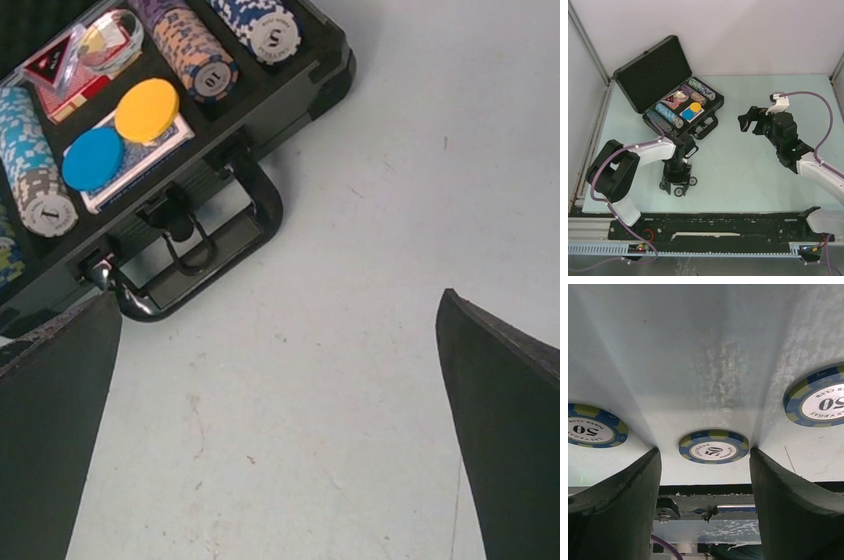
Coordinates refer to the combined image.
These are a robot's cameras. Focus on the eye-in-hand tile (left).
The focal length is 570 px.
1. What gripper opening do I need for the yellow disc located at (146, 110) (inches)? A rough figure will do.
My estimate is 2 in.
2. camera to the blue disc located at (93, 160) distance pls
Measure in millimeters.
Looks like 403 mm.
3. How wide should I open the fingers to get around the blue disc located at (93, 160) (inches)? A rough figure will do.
I'd say 2 in.
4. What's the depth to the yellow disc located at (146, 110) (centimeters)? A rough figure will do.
Roughly 40 cm from the viewpoint.
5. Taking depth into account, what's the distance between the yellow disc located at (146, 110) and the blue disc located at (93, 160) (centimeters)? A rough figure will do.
About 5 cm.
